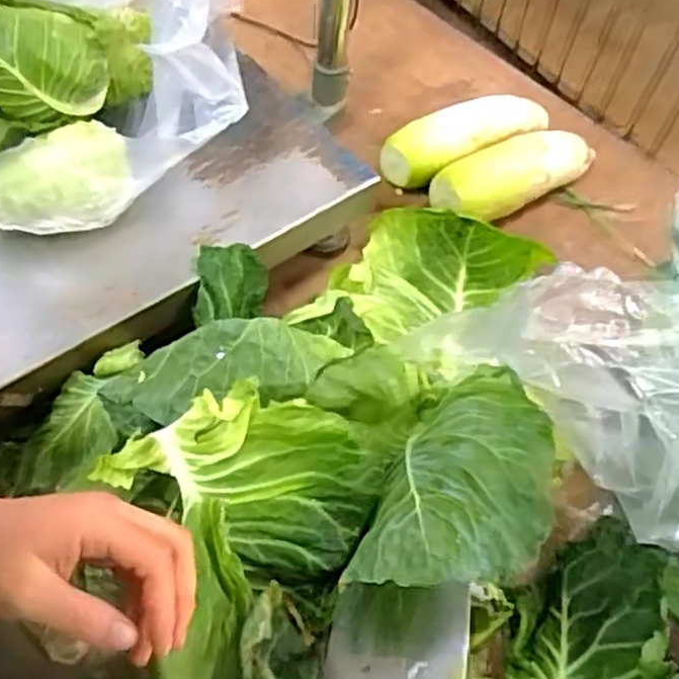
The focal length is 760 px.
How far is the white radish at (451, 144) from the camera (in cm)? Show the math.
Edge pixels: (381, 175), (536, 102)
Actual span: about 21.7 cm
Span in the image = sqrt((536 - 381)^2 + (175 - 102)^2) = 171 px
Depth = focal length * actual span / span in the image = 760 * 21.7 / 171 = 96.4 cm
